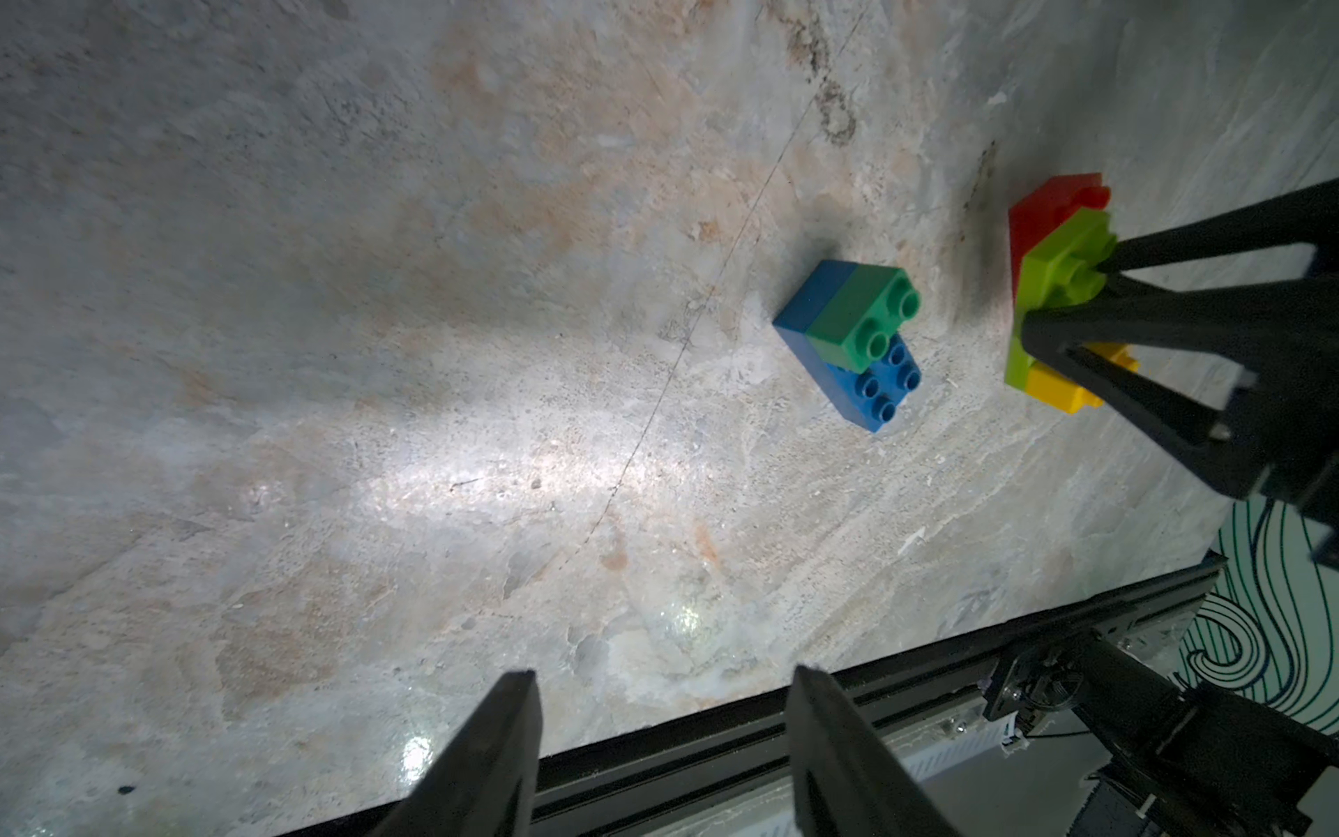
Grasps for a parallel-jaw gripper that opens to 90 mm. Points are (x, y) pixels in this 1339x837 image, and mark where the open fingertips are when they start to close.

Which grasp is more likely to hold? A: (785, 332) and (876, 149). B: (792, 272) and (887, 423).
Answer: B

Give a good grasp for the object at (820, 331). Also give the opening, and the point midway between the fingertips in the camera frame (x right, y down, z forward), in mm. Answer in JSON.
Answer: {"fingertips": [[797, 407], [882, 244]], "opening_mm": 67, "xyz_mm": [70, -36, 186]}

